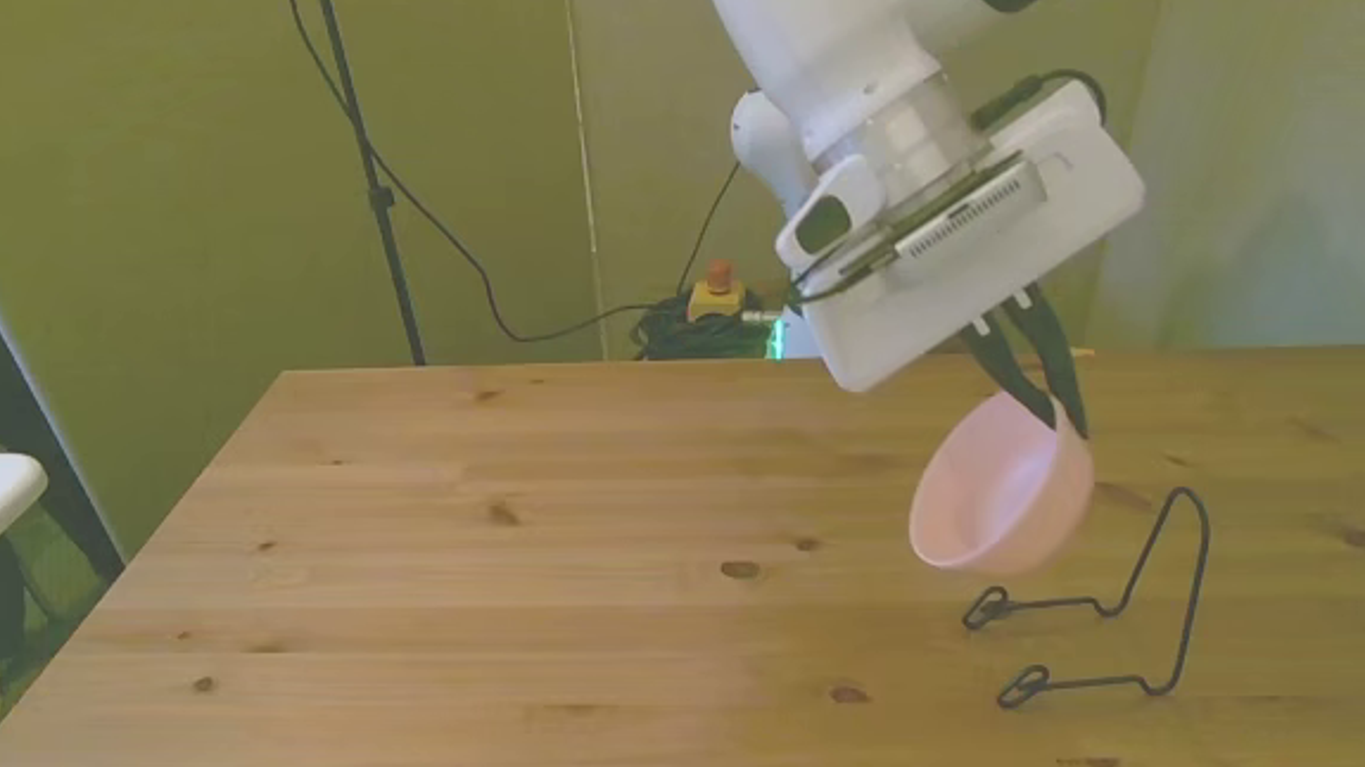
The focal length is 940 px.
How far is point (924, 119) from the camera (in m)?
0.488
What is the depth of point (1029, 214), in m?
0.516
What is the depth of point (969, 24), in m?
0.535
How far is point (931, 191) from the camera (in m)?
0.507
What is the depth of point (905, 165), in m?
0.492
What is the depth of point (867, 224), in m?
0.509
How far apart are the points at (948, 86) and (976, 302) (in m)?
0.117
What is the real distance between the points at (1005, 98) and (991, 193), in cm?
5.3
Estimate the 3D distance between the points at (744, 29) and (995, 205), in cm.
16.7
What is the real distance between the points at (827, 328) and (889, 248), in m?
0.056
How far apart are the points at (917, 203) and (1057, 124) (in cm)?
8.5
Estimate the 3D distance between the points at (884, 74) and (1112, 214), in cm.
14.8
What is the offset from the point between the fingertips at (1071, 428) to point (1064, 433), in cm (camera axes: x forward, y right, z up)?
-1.0, -0.8, -0.3
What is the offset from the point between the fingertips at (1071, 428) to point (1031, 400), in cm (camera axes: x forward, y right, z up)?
-1.3, -2.9, 1.7
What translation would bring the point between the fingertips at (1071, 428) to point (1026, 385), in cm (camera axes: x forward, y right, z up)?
-1.4, -3.2, 2.5
